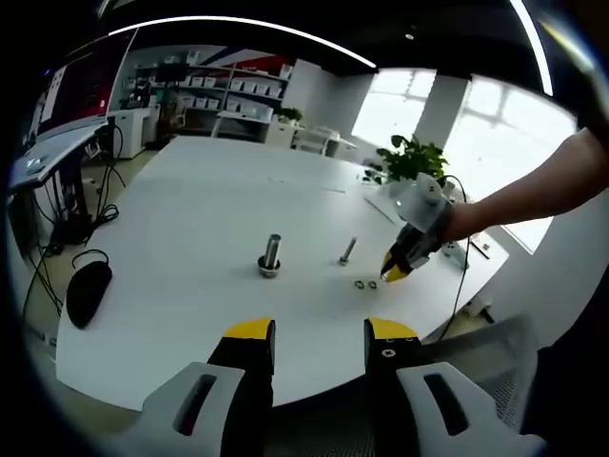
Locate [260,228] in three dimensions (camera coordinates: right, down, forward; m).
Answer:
(-0.116, -0.006, 0.400)

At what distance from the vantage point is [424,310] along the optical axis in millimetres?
340

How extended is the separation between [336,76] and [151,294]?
6.05 meters

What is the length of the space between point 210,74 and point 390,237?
535.3cm

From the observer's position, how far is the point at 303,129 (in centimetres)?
286.8

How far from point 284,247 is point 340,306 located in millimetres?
153

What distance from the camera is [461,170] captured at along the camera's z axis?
211.8 centimetres

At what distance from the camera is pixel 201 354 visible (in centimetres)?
16.6

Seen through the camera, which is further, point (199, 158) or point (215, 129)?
point (215, 129)

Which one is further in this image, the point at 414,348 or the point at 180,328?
the point at 180,328

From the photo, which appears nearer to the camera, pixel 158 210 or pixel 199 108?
pixel 158 210

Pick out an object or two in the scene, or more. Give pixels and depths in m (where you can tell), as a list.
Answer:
- upright threaded stud (271,255): 0.286 m
- white table (190,218): 0.347 m
- potted plant (411,157): 0.914 m
- black mouse (88,290)

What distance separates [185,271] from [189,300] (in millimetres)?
53

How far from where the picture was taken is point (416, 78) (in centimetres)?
249.8

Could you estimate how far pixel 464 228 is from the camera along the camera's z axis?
0.831 feet

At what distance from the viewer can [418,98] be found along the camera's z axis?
2.56 meters

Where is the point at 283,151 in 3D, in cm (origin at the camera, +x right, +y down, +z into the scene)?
(-18.9, -44.5, 105.3)

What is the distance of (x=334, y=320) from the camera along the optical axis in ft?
0.90
